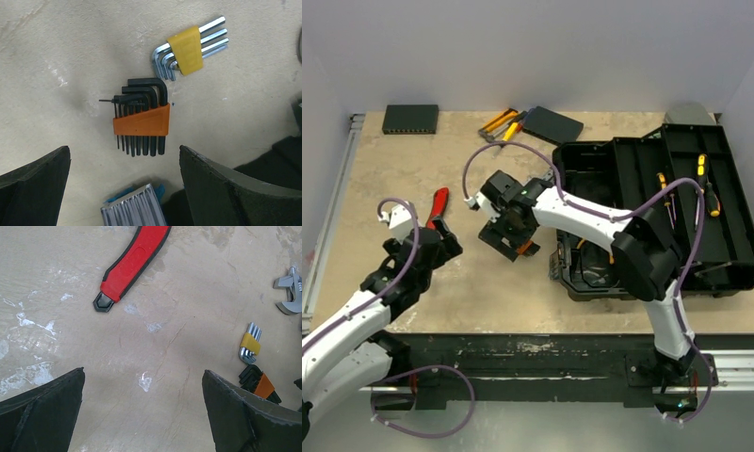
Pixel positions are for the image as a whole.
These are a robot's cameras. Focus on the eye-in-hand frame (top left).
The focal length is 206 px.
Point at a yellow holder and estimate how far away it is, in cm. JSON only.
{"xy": [187, 49], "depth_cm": 15.2}
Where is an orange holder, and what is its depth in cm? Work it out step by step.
Location: (141, 121)
Opposite edges: (113, 120), (169, 120)
Apparent size = 169 − 113 = 56 px
Physical size ≈ 5.0 cm
Depth = focal length × physical size / apparent size = 206 × 5.0 / 56 = 18.4 cm
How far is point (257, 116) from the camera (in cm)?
19.5
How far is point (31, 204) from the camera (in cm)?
8.5
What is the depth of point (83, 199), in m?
0.23
